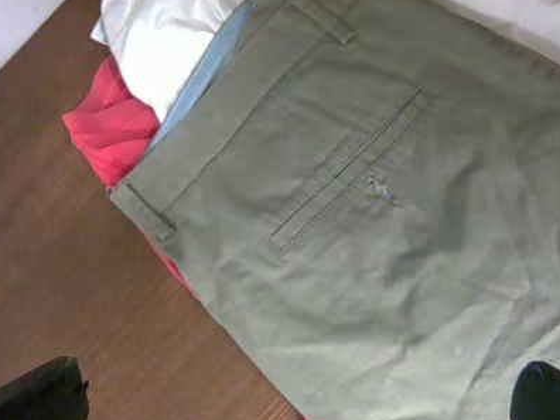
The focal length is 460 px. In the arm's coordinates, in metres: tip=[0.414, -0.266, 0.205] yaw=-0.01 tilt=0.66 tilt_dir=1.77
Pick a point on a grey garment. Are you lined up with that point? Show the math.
Grey garment: pixel (433, 222)
Going straight down, the gripper lands at: (347, 338)
Gap right in the image ≈ 0.051 m
Gap up in the image ≈ 0.067 m
Image right, in the arm's axes = (cos(yaw), sin(yaw)) = (cos(-0.01), sin(-0.01)) = (1.000, -0.010)
Image up, in the arm's axes = (-sin(yaw), cos(yaw)) = (0.010, 1.000)
Move = gap right · image right + gap up · image up = 0.051 · (1.000, -0.010) + 0.067 · (0.010, 1.000) = (0.052, 0.066) m
Target = tip + move = (0.414, -0.266) + (0.052, 0.066) = (0.466, -0.200) m
Distance to move = √(0.052² + 0.066²) = 0.084 m
Lined up (within 0.02 m)? 0.084 ≥ 0.02, so no
